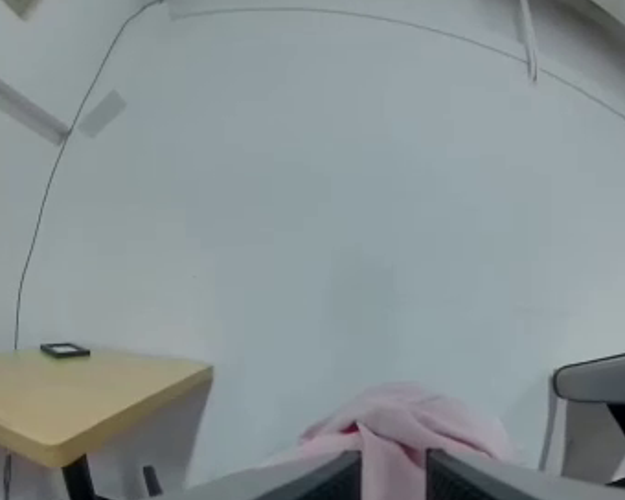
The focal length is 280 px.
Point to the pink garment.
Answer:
(396, 495)

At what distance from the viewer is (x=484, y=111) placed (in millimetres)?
952

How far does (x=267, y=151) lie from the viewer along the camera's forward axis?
0.966 m

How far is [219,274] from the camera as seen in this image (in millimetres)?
891

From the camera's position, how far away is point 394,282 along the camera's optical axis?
843mm

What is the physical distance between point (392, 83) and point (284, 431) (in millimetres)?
1283

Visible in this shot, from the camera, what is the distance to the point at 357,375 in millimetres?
791

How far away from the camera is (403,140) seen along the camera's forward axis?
94.2cm

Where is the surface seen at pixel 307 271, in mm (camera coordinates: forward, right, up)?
(872, -15, -64)

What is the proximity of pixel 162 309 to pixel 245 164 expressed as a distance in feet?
1.745

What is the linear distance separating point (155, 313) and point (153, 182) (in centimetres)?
43.6

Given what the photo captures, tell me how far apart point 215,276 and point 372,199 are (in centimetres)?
54.8

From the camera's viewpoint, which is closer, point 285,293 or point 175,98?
point 285,293

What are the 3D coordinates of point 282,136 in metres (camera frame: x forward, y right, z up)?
(0.974, -0.111, 0.383)

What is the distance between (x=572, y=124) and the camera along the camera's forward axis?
92.5 centimetres

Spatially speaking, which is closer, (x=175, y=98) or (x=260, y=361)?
(x=260, y=361)

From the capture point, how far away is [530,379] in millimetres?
723
